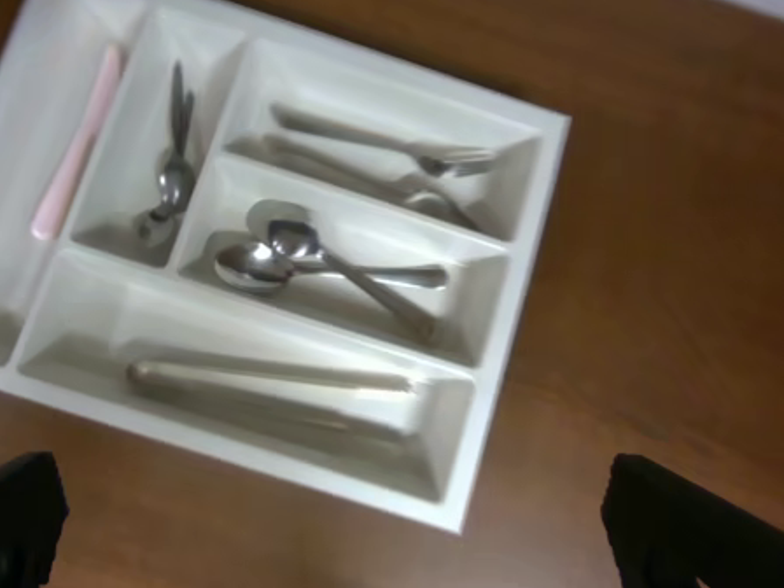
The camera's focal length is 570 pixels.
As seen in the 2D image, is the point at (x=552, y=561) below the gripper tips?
yes
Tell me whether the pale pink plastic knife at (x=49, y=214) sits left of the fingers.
yes
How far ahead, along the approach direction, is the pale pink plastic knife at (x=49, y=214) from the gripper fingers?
14.6 inches
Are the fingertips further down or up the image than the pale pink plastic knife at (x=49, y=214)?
down
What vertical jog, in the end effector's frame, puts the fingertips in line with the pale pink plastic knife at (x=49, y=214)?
3.1 inches down
